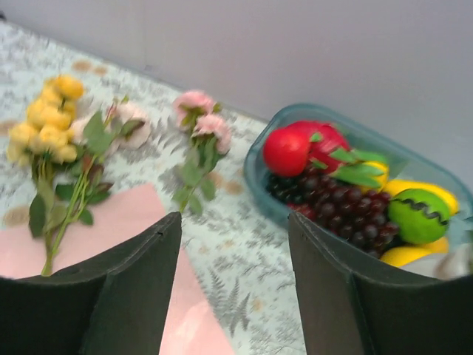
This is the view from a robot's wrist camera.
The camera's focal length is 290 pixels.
If someone who confuses left with right were asked to point at the object on the left here, which would they point at, the pink flower near (211, 123) or the yellow rose near (24, 132)? the pink flower
Which direction, left or right, would a camera pan that heads toward the yellow rose near (24, 132)? left
